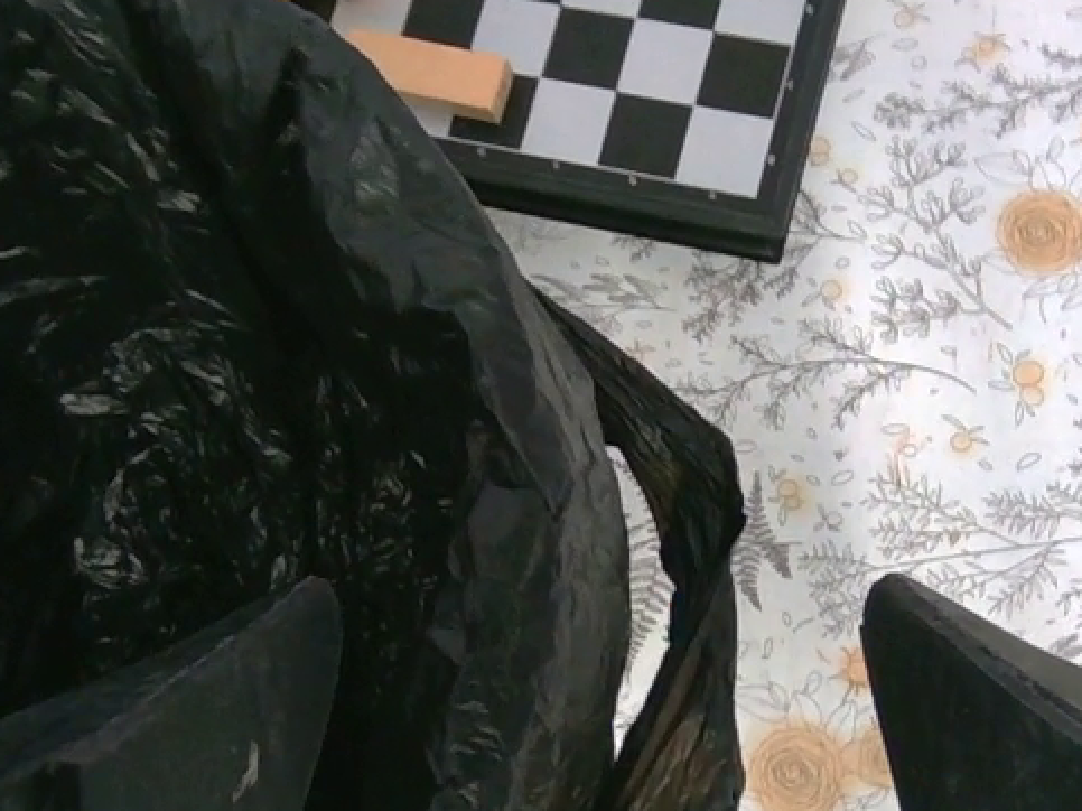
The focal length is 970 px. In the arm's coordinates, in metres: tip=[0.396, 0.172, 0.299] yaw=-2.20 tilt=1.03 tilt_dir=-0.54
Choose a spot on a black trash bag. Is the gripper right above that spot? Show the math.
Black trash bag: at (110, 350)
Going straight down, the gripper lands at: (703, 615)
Gap right in the image ≈ -0.171 m
Gap up in the image ≈ 0.081 m
Image right, in the arm's axes = (cos(yaw), sin(yaw)) = (cos(-2.20), sin(-2.20)) = (-0.589, -0.808)
Image up, in the arm's axes = (-sin(yaw), cos(yaw)) = (0.808, -0.589)
Move = gap right * image right + gap up * image up = -0.171 * (-0.589, -0.808) + 0.081 * (0.808, -0.589) = (0.166, 0.090) m
Target = tip + move = (0.396, 0.172) + (0.166, 0.090) = (0.562, 0.262) m
Length of the move = sqrt(0.166^2 + 0.090^2) = 0.189 m
Lined up (within 0.02 m)? 0.189 >= 0.02, so no
